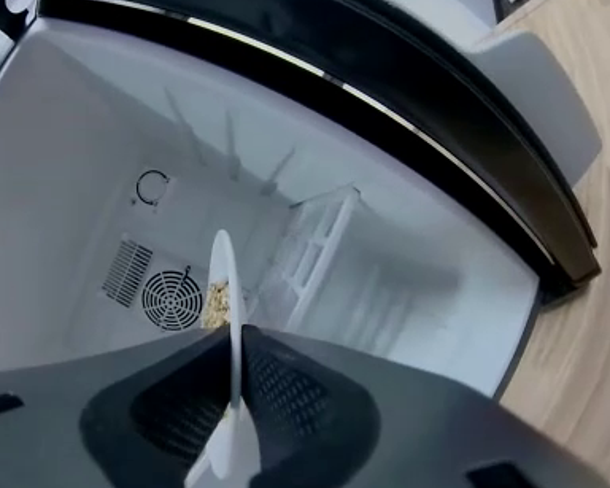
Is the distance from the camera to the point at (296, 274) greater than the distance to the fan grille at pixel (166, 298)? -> no
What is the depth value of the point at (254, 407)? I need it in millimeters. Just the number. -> 102
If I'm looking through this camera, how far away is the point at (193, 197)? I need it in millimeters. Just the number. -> 275
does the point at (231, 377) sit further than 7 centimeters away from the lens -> yes
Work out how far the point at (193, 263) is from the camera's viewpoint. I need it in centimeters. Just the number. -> 28.4
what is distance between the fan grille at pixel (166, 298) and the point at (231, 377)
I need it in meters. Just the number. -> 0.222
